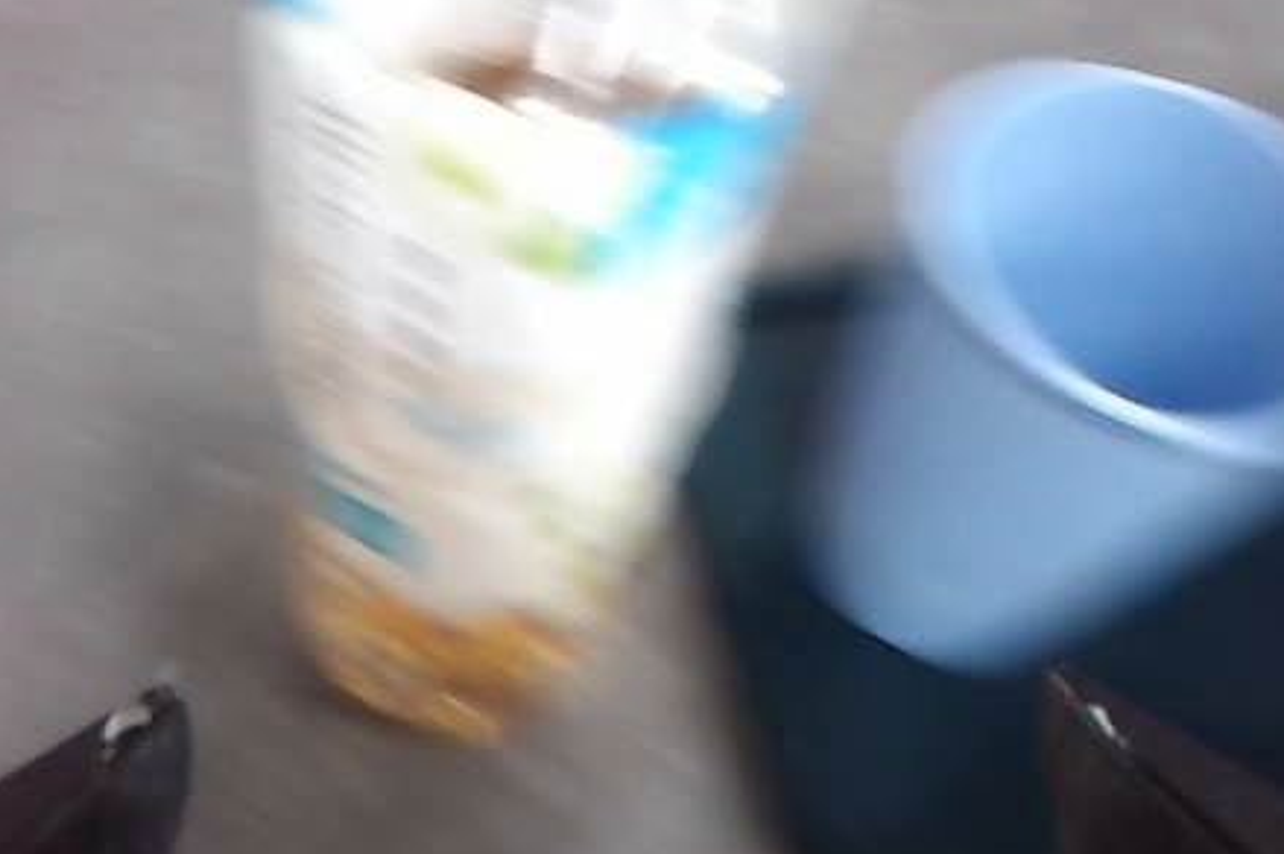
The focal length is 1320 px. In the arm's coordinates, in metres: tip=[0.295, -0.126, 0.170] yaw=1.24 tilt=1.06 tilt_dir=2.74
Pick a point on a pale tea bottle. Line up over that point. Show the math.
Pale tea bottle: pixel (513, 255)
Spot straight below the gripper: below the image
Offset right in the image ≈ -0.013 m
Offset up in the image ≈ 0.051 m
Image right, in the arm's axes = (cos(yaw), sin(yaw)) = (cos(1.24), sin(1.24)) = (0.325, 0.946)
Image up, in the arm's axes = (-sin(yaw), cos(yaw)) = (-0.946, 0.325)
Move = offset right · image right + offset up · image up = -0.013 · (0.325, 0.946) + 0.051 · (-0.946, 0.325) = (-0.052, 0.004) m
Target = tip + move = (0.295, -0.126) + (-0.052, 0.004) = (0.243, -0.122) m
Distance to move = √((-0.052)² + 0.004²) = 0.052 m
Lined up before the move (within 0.02 m)? 0.052 ≥ 0.02, so no
